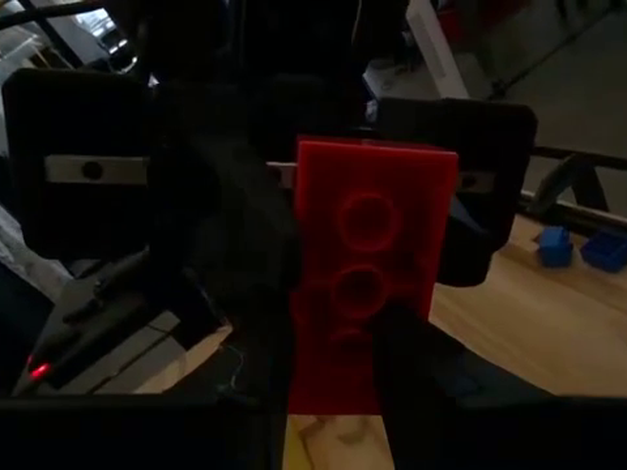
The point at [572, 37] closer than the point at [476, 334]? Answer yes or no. No
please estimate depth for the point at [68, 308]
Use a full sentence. Seen from the camera, the point at [68, 308] lies at a depth of 39.9 in.
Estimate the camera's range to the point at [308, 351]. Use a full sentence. In camera coordinates, the point at [308, 351] has a depth of 3.7 in.
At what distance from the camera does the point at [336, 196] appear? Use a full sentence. Measured from the camera, the point at [336, 196] is 3.4 in away.
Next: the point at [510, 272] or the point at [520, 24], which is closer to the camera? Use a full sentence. In this photo, of the point at [510, 272] and the point at [520, 24], the one closer to the camera is the point at [510, 272].
